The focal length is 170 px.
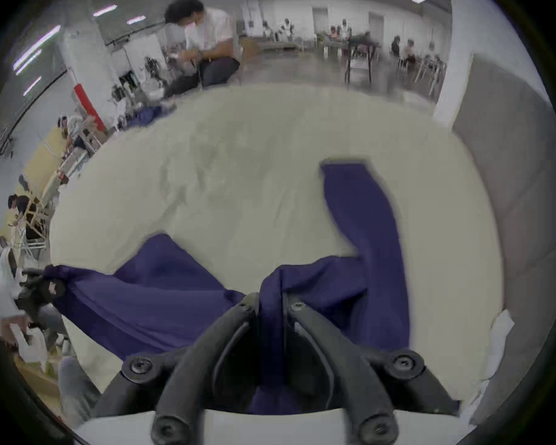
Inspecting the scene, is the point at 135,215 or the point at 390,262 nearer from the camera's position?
the point at 390,262

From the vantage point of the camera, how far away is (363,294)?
0.157 m

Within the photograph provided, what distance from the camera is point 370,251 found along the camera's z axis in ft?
0.606

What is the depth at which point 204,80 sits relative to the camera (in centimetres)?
77.5

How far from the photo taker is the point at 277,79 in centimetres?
220.1

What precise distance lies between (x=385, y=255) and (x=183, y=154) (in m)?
0.463

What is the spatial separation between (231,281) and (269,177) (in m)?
0.182

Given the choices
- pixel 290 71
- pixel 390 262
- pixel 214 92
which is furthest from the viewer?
pixel 290 71

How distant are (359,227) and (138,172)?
55.2 cm

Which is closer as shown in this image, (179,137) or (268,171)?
(268,171)

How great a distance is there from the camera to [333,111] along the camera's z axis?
0.411 m

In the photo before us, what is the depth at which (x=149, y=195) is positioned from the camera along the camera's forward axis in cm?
31.6

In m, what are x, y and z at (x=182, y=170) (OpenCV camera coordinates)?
(-0.213, -0.117, 0.340)

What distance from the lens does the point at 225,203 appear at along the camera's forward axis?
0.281 metres

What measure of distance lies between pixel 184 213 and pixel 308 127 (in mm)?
334

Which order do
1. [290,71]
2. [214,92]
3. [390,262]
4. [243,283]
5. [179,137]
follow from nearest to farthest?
[390,262] < [243,283] < [179,137] < [214,92] < [290,71]

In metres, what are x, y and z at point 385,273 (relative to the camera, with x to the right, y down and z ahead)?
(0.122, 0.058, 0.168)

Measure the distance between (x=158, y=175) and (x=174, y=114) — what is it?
0.441m

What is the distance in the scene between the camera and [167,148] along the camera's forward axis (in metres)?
0.408

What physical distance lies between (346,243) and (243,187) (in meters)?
0.190

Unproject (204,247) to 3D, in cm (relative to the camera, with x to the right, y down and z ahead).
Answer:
(-11.0, 3.8, 24.5)

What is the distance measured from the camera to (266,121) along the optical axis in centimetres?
40.4

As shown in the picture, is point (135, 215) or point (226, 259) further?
point (135, 215)
